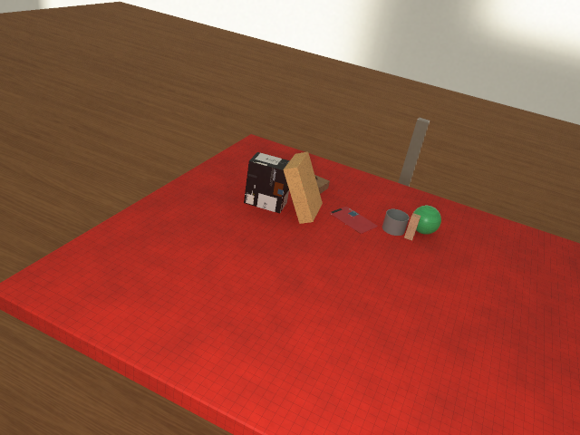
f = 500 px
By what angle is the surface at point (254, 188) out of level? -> 90 deg
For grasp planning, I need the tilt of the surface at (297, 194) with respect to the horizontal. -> 90 deg
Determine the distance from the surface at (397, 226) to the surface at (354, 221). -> 8.4 centimeters
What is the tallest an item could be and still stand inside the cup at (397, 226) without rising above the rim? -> 3.0 centimeters
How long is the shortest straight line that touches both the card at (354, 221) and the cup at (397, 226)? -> 0.9 centimeters
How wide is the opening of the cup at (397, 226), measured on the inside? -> 4.3 centimeters
